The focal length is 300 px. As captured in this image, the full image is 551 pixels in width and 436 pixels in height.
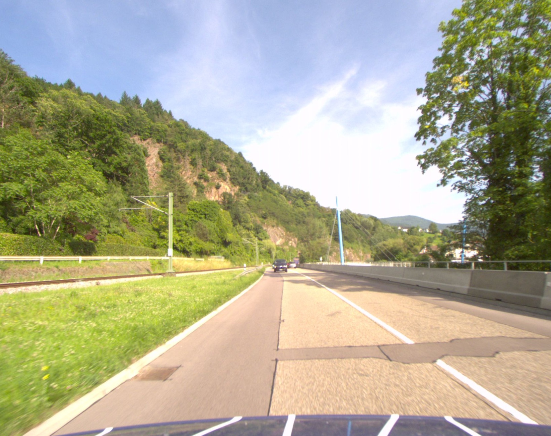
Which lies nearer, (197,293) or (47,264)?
(197,293)

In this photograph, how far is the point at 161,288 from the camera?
16396 mm

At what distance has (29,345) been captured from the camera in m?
5.37

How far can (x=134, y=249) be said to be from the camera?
42.2 m

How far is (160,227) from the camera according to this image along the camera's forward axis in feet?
199

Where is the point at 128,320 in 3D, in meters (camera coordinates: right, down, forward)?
(-3.82, 2.70, 7.87)

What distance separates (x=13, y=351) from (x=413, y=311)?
936 cm

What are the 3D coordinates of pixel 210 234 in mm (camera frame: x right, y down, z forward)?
(-15084, 4183, 72509)

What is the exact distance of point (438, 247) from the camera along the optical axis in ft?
88.6

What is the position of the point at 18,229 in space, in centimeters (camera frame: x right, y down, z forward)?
(-2983, 167, 3754)

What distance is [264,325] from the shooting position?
7.78 metres

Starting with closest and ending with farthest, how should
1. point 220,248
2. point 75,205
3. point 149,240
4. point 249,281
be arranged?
point 249,281 → point 75,205 → point 149,240 → point 220,248

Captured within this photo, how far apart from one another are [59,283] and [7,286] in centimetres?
230

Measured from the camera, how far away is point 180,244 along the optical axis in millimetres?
56776

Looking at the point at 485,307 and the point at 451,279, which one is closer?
the point at 485,307

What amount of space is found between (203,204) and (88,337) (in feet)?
250

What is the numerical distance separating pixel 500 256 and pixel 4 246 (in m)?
34.7

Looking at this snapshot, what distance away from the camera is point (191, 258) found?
175 feet

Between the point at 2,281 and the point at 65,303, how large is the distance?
542 inches

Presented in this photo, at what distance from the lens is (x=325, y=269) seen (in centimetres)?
4264

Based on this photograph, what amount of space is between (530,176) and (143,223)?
57.9m

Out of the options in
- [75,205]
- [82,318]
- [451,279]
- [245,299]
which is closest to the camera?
[82,318]

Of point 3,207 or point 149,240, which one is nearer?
point 3,207
